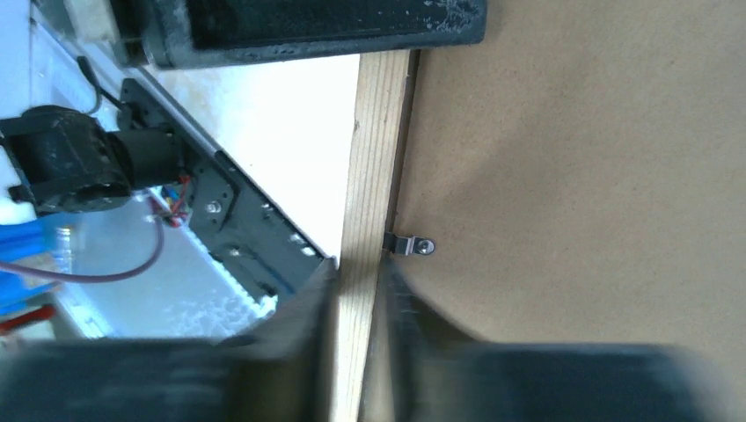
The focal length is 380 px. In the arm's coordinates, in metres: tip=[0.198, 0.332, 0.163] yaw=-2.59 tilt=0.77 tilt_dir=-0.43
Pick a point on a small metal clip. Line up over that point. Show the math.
Small metal clip: pixel (426, 245)
Going straight down, the gripper lands at: (461, 197)
Error right in the picture: about -0.027 m
Error up in the picture: about -0.042 m
Picture right, in the arm's axes = (cos(yaw), sin(yaw)) = (cos(-2.59), sin(-2.59)) = (-0.852, -0.524)
Picture up, in the arm's axes = (-sin(yaw), cos(yaw)) = (0.524, -0.852)
Move = error right * picture right + error up * picture up = -0.027 * (-0.852, -0.524) + (-0.042) * (0.524, -0.852) = (0.001, 0.050) m
New position = tip + move = (0.198, 0.332) + (0.001, 0.050) = (0.199, 0.382) m
Distance to move = sqrt(0.001^2 + 0.050^2) = 0.050 m
Lined up before the move (within 0.02 m)? 0.050 >= 0.02, so no
